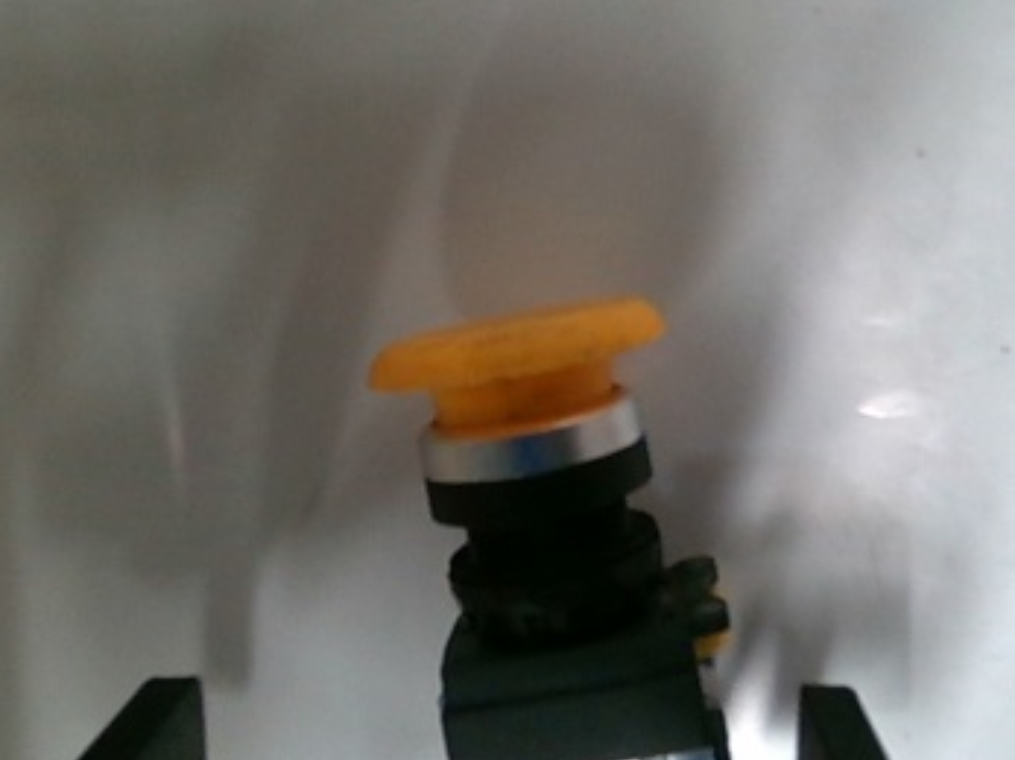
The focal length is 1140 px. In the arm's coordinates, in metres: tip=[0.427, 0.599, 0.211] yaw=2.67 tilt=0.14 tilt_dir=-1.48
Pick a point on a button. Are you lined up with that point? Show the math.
Button: pixel (554, 629)
Where the gripper would land: (511, 723)
Offset right in the picture ~ 0.008 m
Offset up in the picture ~ 0.020 m
Picture right, in the arm's axes = (cos(yaw), sin(yaw)) = (cos(2.67), sin(2.67)) = (-0.891, 0.454)
Picture up, in the arm's axes = (-sin(yaw), cos(yaw)) = (-0.454, -0.891)
Move = offset right * picture right + offset up * picture up = 0.008 * (-0.891, 0.454) + 0.020 * (-0.454, -0.891) = (-0.016, -0.014) m
New position = tip + move = (0.427, 0.599) + (-0.016, -0.014) = (0.411, 0.585) m
Length of the move = sqrt((-0.016)**2 + (-0.014)**2) = 0.021 m
Lined up (within 0.02 m)? 0.021 >= 0.02, so no
